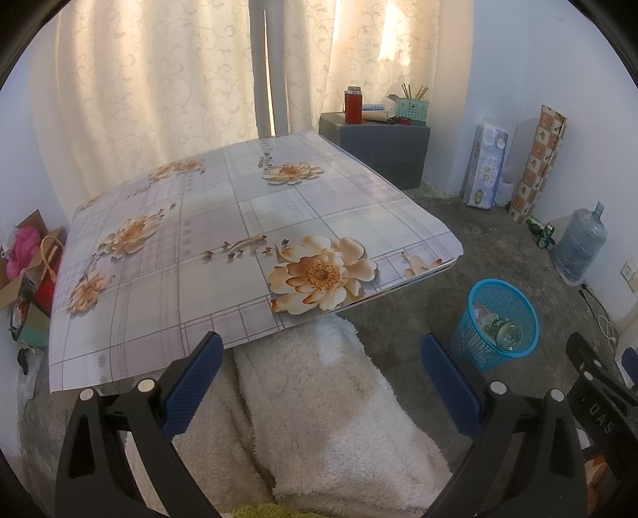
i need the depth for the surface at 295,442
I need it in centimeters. 16 cm
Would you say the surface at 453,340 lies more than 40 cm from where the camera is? Yes
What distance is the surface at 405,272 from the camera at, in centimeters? 25 cm
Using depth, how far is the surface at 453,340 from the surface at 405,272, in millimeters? 522 mm
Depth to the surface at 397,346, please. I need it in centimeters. 66 cm
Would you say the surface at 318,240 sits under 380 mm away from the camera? Yes
